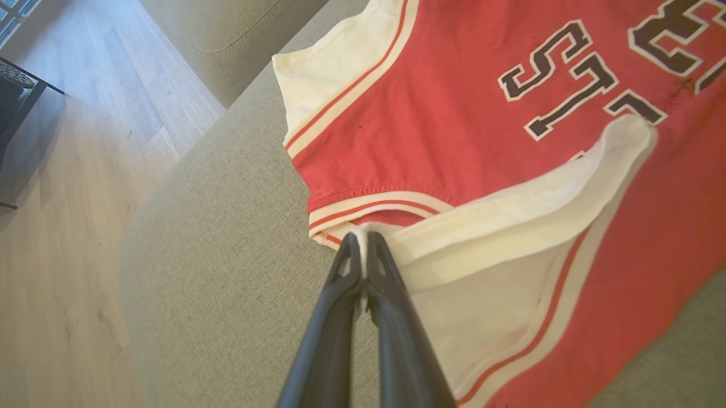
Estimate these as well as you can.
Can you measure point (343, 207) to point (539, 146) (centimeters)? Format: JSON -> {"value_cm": 12.5}
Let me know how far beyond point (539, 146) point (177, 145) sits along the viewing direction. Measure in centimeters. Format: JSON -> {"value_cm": 77.2}
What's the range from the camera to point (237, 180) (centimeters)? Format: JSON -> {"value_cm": 25.1}
